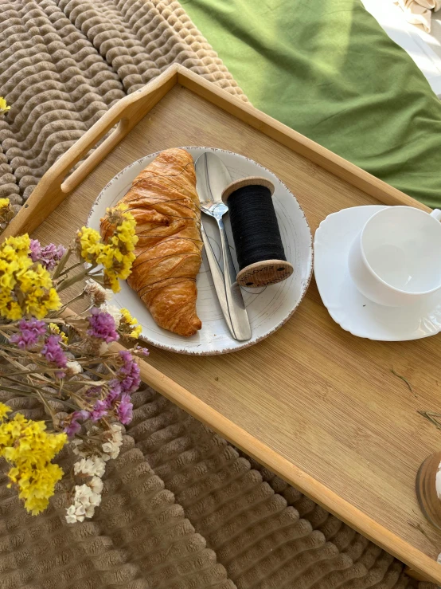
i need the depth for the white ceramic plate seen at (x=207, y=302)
762 mm
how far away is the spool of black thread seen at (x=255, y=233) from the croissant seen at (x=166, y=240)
83 mm
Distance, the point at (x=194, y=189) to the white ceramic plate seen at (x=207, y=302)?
113 mm
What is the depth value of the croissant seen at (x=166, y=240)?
746 mm
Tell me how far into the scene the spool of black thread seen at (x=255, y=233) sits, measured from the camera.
735 mm
